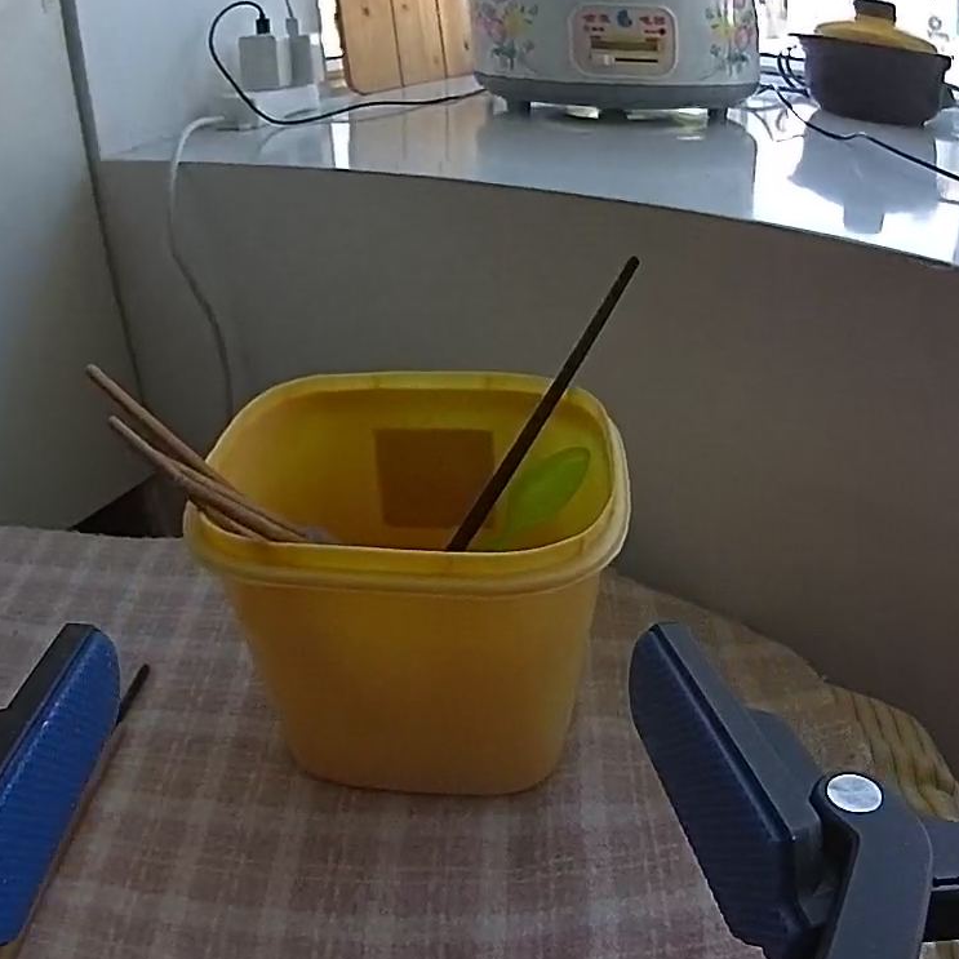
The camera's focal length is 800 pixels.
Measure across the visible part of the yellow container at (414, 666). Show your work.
Physical span ≈ 16.6 cm
Opposite edges: (396, 788), (413, 373)
Span in pixels = √((413 − 396)² + (788 − 373)²) = 415 px
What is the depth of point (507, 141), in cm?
51.7
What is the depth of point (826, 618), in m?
0.37
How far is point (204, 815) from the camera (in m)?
0.29
